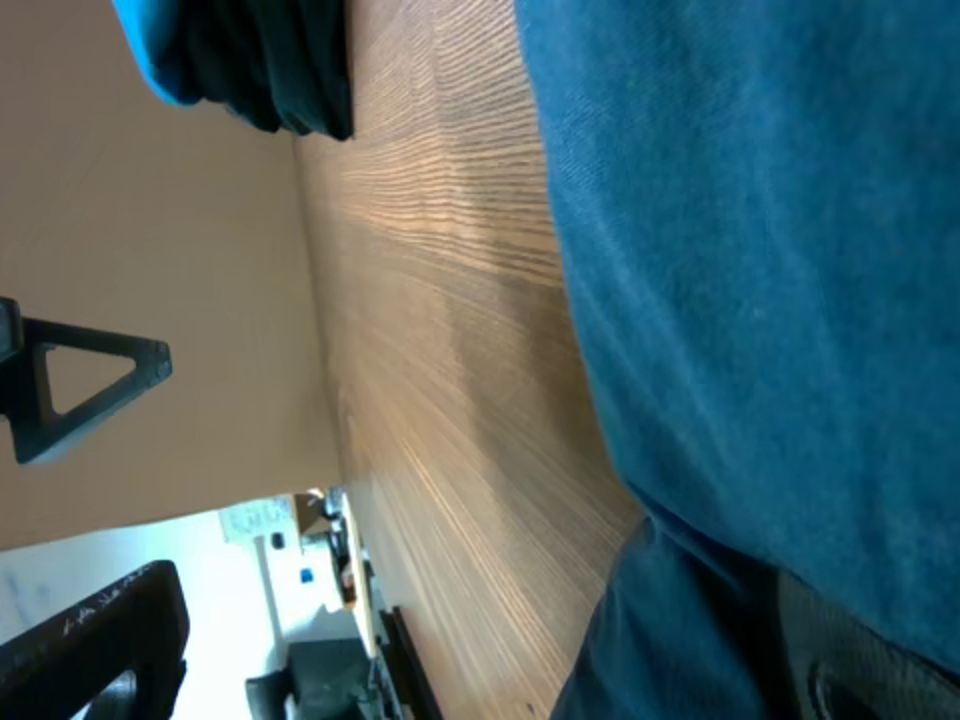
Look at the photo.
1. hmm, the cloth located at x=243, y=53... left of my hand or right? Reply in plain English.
It's left for the cloth located at x=243, y=53.
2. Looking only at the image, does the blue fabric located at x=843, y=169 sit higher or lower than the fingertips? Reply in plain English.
The blue fabric located at x=843, y=169 is higher in the image.
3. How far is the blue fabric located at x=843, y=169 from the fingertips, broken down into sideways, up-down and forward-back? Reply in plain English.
Roughly 0.042 m right, 0.060 m up and 0.007 m forward.
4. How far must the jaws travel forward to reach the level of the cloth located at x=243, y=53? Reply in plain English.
0.372 m more.
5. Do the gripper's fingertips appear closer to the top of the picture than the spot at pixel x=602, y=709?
Yes.
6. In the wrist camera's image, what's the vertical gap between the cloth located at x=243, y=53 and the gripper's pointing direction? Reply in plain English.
Approximately 0.078 m up.
